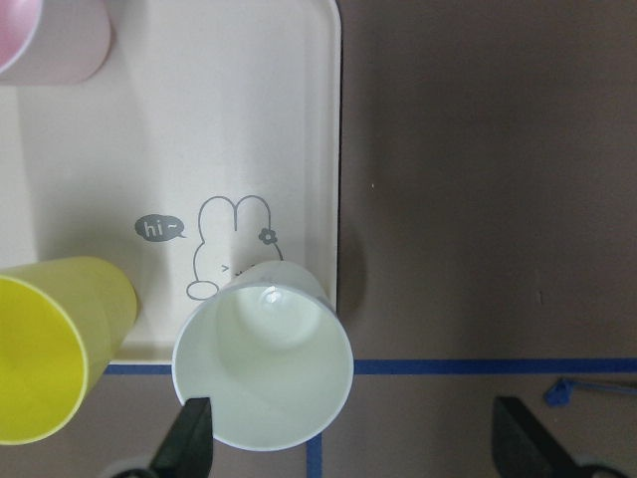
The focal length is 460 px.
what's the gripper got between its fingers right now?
nothing, the fingers are open with just the surface showing between them.

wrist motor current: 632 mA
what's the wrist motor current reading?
the wrist motor current is 632 mA.

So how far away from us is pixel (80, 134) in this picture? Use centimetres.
25.9 cm

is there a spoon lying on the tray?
no, there's no spoon on the tray.

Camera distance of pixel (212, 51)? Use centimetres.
25.1 cm

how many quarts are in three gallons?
12 quarts

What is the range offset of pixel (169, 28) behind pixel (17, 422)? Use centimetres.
3.9 cm

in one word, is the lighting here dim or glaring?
dim

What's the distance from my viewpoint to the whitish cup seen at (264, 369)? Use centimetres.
25.6 cm

